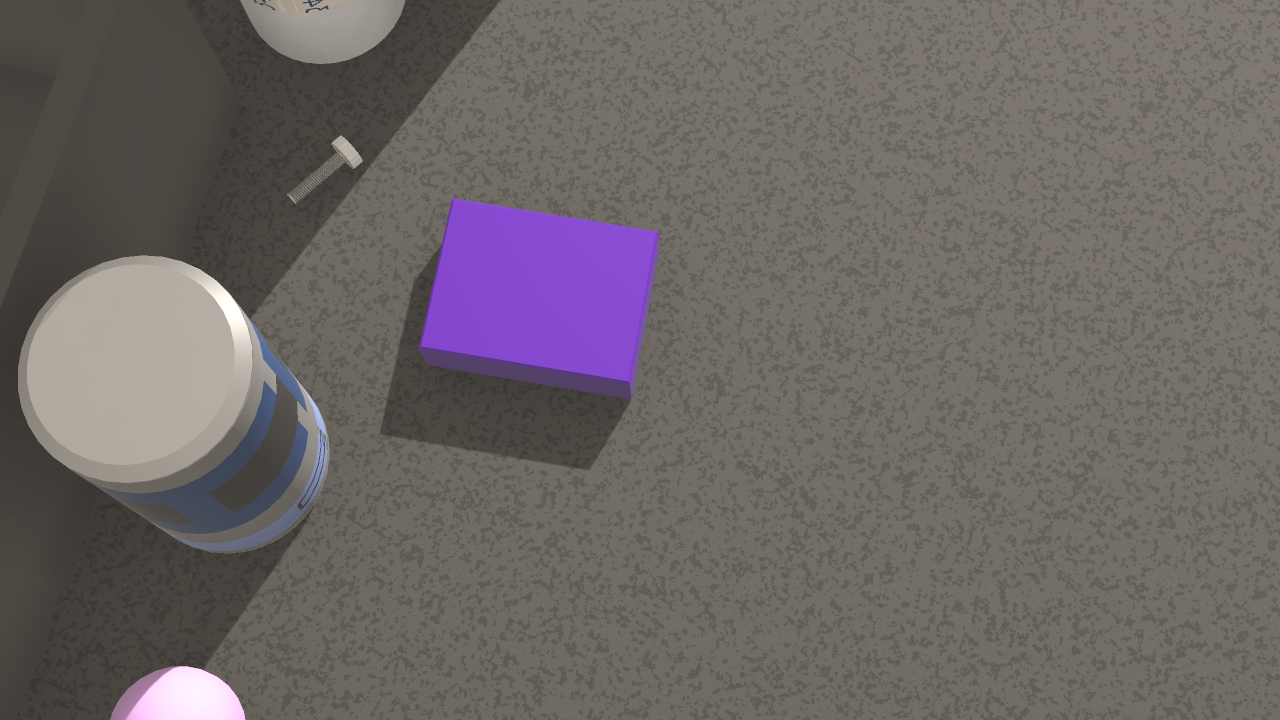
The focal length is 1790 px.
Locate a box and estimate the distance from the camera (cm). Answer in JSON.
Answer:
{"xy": [540, 298], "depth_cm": 60.5}

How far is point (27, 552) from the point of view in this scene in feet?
1.859

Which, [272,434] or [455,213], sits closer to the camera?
[272,434]

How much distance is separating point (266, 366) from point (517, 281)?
11.4cm

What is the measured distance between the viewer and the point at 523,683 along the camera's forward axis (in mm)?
591

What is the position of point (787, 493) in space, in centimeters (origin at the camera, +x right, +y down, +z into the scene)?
(5.0, 4.5, 60.7)

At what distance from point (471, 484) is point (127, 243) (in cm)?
13.8

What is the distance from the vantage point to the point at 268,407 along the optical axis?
20.51 inches

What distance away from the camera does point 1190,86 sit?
2.114ft

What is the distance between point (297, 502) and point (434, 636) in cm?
6.4

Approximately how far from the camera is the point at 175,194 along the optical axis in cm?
61.2

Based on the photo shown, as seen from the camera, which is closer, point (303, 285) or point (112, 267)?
point (112, 267)

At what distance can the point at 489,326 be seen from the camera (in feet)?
1.977

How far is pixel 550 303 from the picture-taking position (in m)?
0.604

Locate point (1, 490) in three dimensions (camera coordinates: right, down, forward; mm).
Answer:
(-191, 39, 536)

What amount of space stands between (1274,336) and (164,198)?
0.382m

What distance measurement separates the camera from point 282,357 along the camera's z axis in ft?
2.047

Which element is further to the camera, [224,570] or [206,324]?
[224,570]
